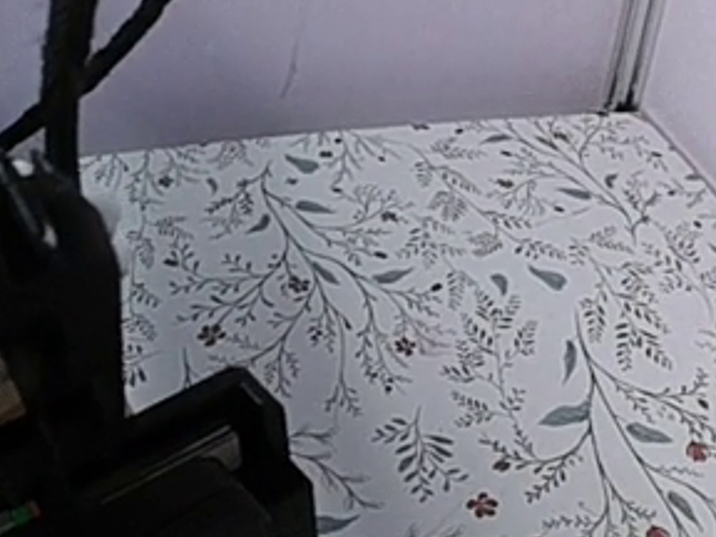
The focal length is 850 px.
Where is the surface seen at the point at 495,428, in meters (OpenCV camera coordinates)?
(0.085, 0.096, 0.504)

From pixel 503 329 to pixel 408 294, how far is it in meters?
0.070

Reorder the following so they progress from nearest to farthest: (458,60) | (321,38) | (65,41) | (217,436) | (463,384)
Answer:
(65,41)
(217,436)
(463,384)
(321,38)
(458,60)

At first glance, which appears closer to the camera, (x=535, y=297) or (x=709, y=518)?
(x=709, y=518)

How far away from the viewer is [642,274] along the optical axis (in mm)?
627

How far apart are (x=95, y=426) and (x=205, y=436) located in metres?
0.047

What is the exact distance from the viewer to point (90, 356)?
0.304 feet

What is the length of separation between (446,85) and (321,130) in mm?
131

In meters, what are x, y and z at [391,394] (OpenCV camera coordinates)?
(0.021, 0.077, 0.520)

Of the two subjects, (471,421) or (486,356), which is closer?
(471,421)

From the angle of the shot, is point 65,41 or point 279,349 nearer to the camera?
point 65,41

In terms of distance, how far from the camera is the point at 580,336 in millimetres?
572

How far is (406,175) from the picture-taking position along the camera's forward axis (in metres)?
0.701

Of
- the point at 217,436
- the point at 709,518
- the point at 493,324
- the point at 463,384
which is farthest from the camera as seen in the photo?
the point at 493,324

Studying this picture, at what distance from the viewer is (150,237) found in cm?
62.0

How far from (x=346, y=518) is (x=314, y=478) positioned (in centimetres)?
3.2

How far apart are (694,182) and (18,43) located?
2.012 feet

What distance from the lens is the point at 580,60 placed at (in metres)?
0.844

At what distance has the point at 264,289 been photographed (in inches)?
22.97

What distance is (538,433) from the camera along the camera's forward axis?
0.503 metres

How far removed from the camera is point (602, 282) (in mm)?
618

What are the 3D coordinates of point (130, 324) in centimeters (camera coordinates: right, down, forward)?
(-15.1, 3.7, 54.8)

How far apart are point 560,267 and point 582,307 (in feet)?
0.145
